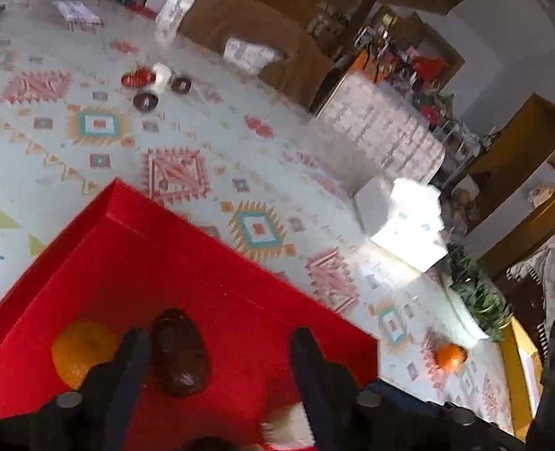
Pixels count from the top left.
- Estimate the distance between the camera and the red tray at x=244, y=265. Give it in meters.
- approximately 0.22m
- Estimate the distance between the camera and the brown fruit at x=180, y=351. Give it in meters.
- approximately 0.16m
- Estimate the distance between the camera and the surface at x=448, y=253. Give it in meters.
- approximately 0.54m
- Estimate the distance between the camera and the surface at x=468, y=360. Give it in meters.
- approximately 0.42m
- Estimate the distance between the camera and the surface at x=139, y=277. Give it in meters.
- approximately 0.20m
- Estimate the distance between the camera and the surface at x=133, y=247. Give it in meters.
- approximately 0.21m
